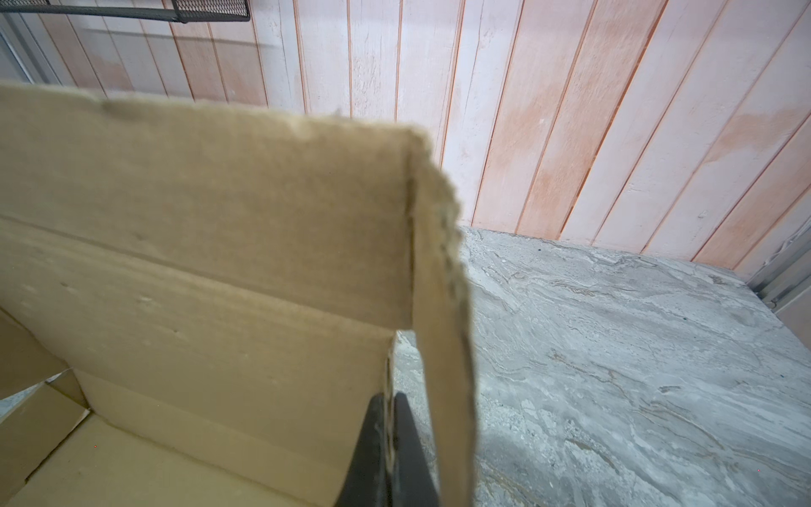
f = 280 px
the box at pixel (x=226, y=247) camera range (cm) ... 7.9
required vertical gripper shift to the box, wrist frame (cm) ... up 5.2
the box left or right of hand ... left
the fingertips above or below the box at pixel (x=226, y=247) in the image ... below
